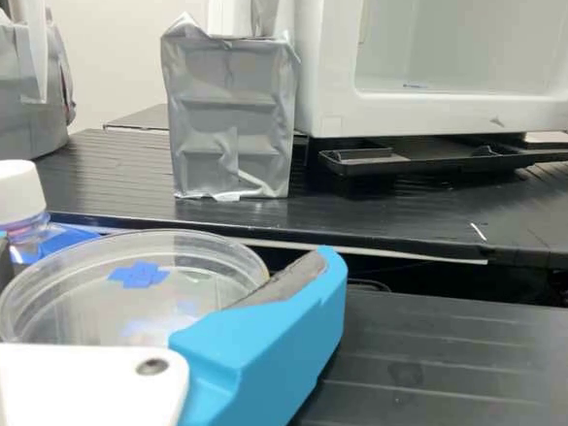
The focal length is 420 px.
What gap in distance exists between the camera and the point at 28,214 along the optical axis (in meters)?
0.232

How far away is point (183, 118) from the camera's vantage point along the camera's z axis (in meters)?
0.301

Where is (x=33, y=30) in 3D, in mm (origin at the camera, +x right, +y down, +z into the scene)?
(-174, -127, 300)

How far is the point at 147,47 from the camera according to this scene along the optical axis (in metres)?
1.033

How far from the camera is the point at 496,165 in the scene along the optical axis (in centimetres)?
37.8

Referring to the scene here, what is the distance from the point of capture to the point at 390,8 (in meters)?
0.632

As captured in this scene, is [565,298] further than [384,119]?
Yes

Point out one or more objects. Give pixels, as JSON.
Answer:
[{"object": "clear dish", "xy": [83, 313]}]

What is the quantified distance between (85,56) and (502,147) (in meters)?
1.000

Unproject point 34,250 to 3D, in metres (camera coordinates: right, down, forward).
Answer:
(-0.132, 0.020, 0.229)

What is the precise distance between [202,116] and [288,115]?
0.061m

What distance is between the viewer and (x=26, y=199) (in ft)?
0.755

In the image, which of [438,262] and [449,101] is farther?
[449,101]

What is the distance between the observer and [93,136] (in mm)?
500

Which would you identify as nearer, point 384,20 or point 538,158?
point 538,158

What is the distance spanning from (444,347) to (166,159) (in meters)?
0.330

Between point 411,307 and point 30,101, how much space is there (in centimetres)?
36.2

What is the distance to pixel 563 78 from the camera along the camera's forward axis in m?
0.450
